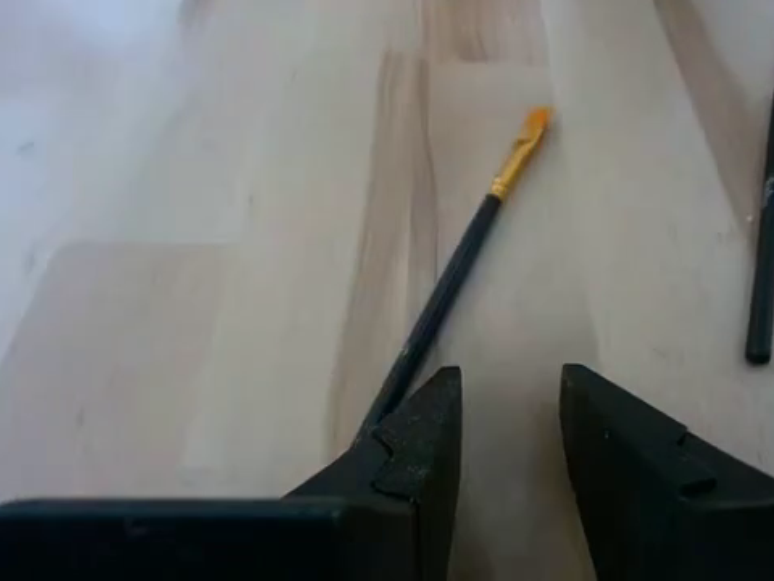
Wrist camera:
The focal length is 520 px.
1. If a laser pointer held at the black brush at pixel (771, 192) put its dot on the orange-tipped brush at pixel (460, 265), in which direction across the image was it shining, right or left?
1: right 2: left
2
2. A point one quarter of the way from the black brush at pixel (771, 192) toward the orange-tipped brush at pixel (460, 265) lies on which side of the black brush at pixel (771, 192), right or left?
1: right 2: left
2
